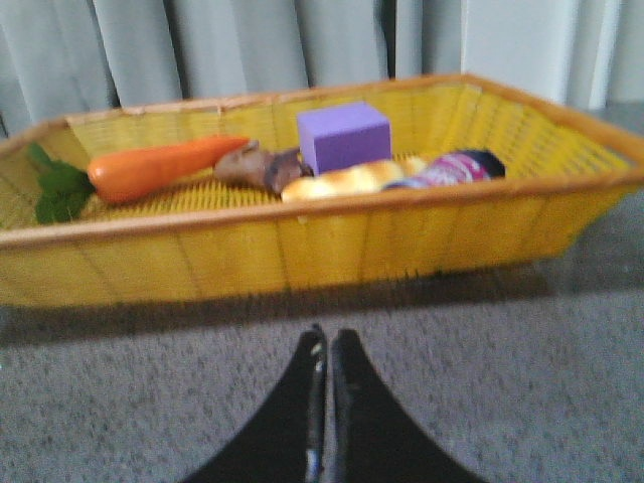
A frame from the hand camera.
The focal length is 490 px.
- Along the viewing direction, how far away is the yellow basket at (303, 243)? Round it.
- approximately 0.23 metres
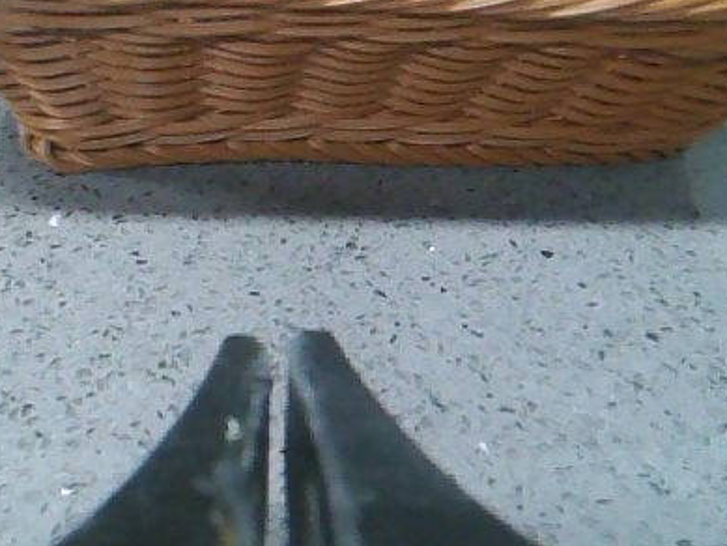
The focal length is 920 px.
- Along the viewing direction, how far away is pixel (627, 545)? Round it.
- approximately 0.16 metres
